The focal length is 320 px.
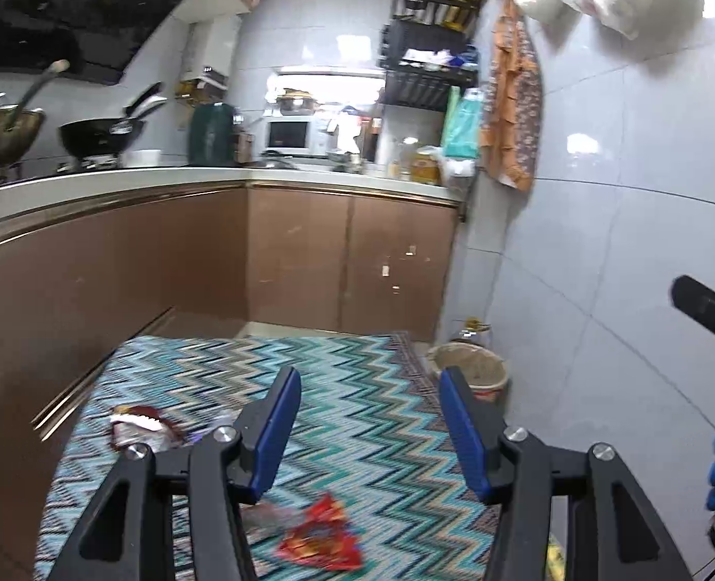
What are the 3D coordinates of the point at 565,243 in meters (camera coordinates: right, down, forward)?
(0.544, -0.124, 0.691)

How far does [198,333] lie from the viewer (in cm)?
98.6

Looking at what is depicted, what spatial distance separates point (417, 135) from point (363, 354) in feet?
5.02

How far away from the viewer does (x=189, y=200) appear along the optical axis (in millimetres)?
814

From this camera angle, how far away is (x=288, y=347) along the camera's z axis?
23.54 inches

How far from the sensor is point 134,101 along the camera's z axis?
0.56 meters

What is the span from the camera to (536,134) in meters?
0.81

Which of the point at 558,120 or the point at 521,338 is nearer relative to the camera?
the point at 558,120

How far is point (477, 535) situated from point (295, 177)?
130.5cm

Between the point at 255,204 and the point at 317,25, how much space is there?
1326 mm

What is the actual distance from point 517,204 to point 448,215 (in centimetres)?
33.4

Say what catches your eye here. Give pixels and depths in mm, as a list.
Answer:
- crumpled red foil snack wrapper (323, 535): 235 mm
- zigzag-patterned teal woven mat (365, 365): 577 mm
- white-topped counter (209, 183): 917 mm

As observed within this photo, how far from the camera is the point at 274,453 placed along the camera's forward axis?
8.1 cm

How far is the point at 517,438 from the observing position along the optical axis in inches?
2.83

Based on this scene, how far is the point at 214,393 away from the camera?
0.45m

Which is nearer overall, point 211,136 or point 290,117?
point 211,136

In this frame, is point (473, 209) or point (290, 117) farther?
point (290, 117)

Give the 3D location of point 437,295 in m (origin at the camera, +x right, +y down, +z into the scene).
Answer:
(0.361, 0.022, 1.401)
